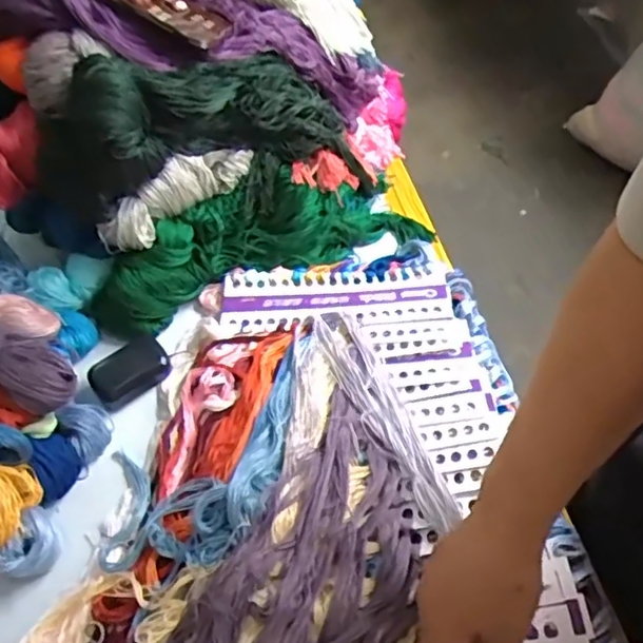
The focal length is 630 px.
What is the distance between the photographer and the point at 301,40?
2.272 feet

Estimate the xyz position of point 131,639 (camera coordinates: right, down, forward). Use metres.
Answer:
(-0.150, 0.251, 0.495)

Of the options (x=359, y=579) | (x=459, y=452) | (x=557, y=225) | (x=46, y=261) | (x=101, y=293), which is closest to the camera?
(x=359, y=579)

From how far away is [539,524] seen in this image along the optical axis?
38.2 centimetres

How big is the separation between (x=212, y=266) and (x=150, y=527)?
290 mm

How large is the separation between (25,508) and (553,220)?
1554 millimetres

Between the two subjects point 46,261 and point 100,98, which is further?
point 46,261

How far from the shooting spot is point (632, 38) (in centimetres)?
219.3

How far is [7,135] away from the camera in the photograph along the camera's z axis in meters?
0.609

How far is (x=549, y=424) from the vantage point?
1.229ft

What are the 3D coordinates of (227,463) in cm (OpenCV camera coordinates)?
(-8.5, 12.7, 56.2)

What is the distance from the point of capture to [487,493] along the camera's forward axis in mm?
392

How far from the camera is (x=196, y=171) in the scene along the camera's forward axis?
2.137 ft

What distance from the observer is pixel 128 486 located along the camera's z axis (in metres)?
0.586

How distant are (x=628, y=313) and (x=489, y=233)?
141.3 centimetres

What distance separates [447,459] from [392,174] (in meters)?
0.425

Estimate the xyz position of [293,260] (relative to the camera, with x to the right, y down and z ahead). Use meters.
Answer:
(-0.032, -0.070, 0.720)

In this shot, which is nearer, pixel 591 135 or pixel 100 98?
pixel 100 98

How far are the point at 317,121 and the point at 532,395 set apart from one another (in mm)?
419

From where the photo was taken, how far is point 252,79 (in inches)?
25.28

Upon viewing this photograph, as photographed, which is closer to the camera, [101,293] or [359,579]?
[359,579]

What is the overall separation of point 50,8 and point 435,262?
45.8cm

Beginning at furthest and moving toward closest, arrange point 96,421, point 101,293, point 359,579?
point 101,293 → point 96,421 → point 359,579
